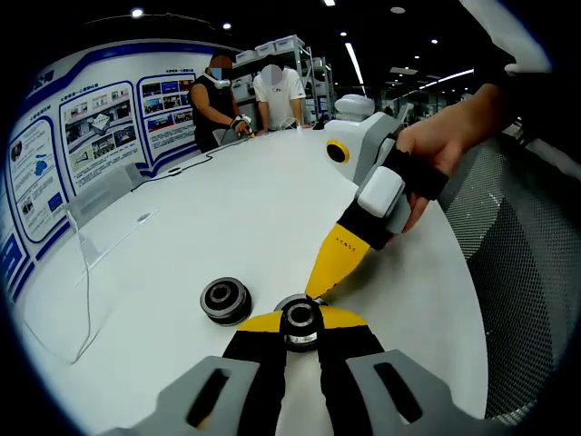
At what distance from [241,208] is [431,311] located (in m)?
0.298

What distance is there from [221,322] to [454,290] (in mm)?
207

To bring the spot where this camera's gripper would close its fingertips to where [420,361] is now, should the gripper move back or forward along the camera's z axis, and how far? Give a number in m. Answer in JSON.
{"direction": "back", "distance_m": 0.029}

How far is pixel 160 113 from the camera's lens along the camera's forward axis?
157.7cm

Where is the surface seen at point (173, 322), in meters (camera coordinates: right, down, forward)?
(-0.116, 0.094, 0.136)

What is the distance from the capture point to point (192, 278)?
0.607 feet

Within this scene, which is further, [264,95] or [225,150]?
[264,95]

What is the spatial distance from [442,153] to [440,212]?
5.73 inches

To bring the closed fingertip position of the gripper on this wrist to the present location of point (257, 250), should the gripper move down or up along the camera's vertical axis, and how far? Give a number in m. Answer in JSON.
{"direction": "up", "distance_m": 0.027}

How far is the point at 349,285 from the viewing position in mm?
158

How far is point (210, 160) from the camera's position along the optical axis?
2.630 feet

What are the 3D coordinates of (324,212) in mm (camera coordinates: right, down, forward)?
(39, -15, 268)

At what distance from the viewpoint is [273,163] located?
53.9 centimetres

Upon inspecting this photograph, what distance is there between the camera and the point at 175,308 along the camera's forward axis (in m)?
0.150

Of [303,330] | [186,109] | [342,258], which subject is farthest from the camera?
[186,109]

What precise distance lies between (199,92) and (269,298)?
57.45 inches

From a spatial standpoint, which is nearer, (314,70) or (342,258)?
(342,258)

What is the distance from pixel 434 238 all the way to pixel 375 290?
111 millimetres

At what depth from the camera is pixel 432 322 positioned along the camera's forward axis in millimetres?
108

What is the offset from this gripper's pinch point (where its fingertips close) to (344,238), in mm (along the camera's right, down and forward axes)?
(29, -48, 14)

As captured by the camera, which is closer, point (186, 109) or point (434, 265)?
point (434, 265)

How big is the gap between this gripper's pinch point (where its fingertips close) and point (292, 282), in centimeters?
5.5

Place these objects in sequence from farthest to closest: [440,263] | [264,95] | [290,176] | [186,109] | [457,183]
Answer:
[186,109] > [264,95] > [290,176] > [457,183] > [440,263]

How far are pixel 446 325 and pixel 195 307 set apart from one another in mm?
220

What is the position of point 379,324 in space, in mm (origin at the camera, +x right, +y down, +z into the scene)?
(63, 77, 121)

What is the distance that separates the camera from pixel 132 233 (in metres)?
0.297

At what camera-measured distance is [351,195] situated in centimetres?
30.1
